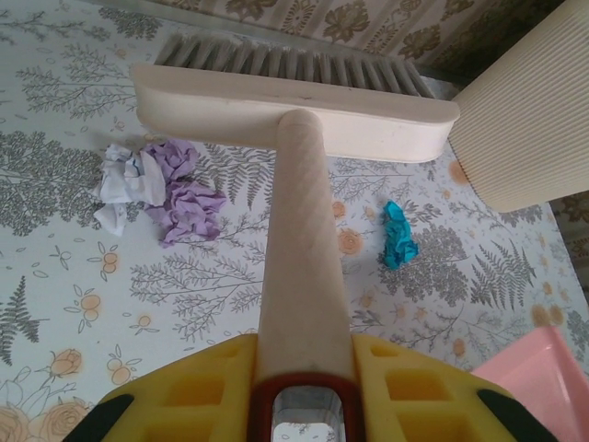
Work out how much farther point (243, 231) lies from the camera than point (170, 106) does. Approx. 20 cm
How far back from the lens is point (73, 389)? Approx. 26 cm
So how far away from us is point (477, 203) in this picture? Approx. 53 cm
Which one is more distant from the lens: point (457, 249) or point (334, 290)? Point (457, 249)
